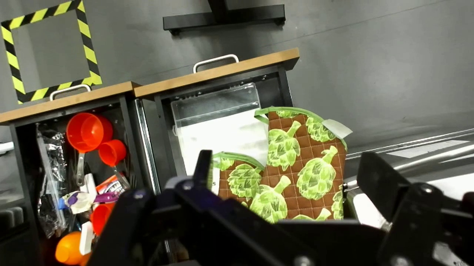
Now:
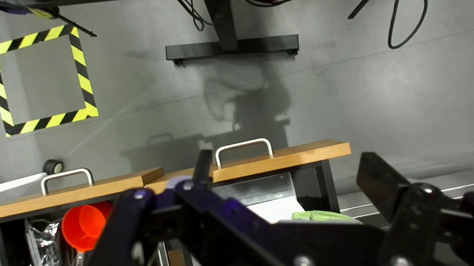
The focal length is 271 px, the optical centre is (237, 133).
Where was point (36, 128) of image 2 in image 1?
[45, 96]
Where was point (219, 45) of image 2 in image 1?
[211, 15]
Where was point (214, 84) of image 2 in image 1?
[208, 53]
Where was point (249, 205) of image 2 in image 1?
[222, 117]
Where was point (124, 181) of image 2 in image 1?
[116, 85]
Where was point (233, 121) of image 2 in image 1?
hidden
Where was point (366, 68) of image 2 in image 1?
[348, 36]
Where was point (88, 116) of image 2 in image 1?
[92, 84]
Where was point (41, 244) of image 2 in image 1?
[49, 149]
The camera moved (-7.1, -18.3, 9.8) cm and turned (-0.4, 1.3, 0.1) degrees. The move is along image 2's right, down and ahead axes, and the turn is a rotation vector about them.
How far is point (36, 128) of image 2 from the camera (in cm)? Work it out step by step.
In image 1: (45, 96)
Lens distortion: small
Corrected for the turn = (45, 96) rotated by (0.4, -1.3, -0.1) degrees = (35, 94)
Shift in y = 94 - 128 = -34 px
Pixels from centre = 94 - 133 = -39 px
Depth = (focal length × move down - pixels from centre × move ahead) / shift = (271 × (-18.3) - (-39) × 9.8) / (-34) = (-4959.3 - (-382.2)) / (-34) = -4577.1 / (-34) = 134.6 cm
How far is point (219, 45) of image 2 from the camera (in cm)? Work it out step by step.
In image 1: (211, 15)
Lens distortion: small
Corrected for the turn = (211, 15) rotated by (0.4, -1.3, -0.1) degrees = (204, 13)
Shift in y = 13 - 45 = -32 px
Pixels from centre = 13 - 133 = -120 px
Depth = (focal length × move down - pixels from centre × move ahead) / shift = (271 × (-18.3) - (-120) × 9.8) / (-32) = (-4959.3 - (-1176)) / (-32) = -3783.3 / (-32) = 118.2 cm
